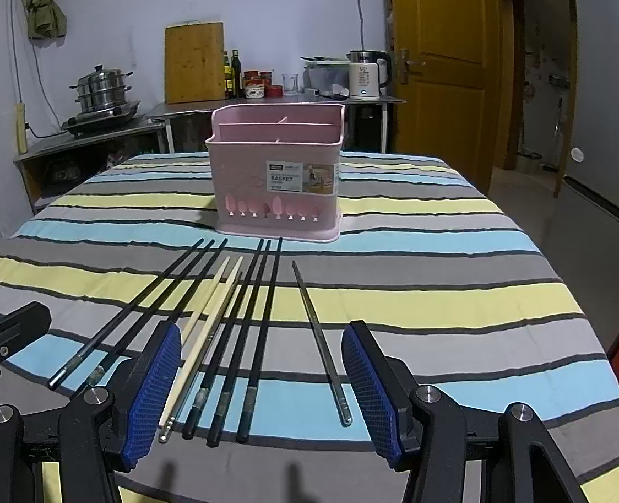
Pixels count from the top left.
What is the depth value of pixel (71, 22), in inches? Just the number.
45.6
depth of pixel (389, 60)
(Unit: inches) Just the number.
54.5
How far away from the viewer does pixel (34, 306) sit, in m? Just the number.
0.125
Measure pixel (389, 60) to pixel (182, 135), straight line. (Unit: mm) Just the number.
1080
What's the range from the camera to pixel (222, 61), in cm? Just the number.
149.7
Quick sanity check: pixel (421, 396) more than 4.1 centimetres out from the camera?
Yes
